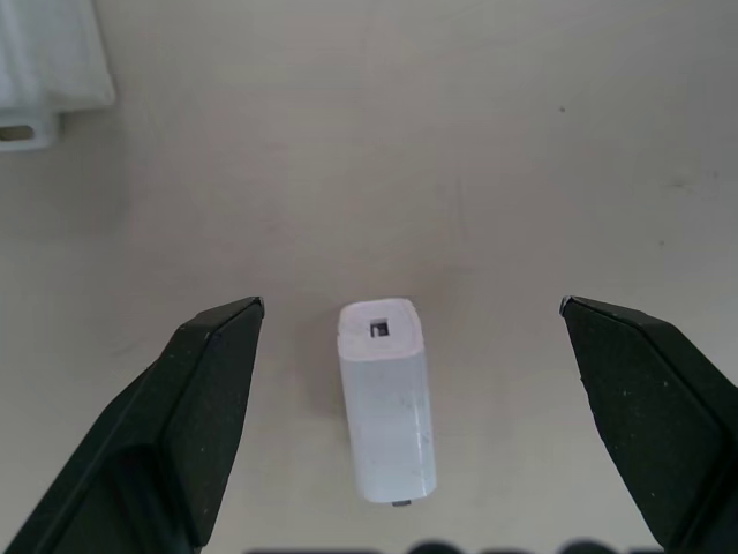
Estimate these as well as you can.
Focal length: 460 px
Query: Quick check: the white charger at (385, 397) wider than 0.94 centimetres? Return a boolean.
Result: True
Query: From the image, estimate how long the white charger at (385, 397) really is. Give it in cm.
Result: It's about 5.8 centimetres long.
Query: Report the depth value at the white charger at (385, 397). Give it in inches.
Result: About 4.7 inches.
